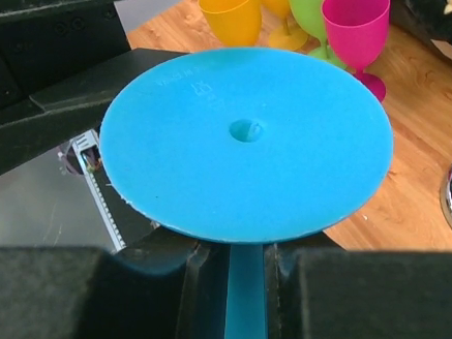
The camera sees the disc at pixel x=242, y=145 at a depth of 100 mm.
For the disc at pixel x=242, y=145, the width is 71 mm.
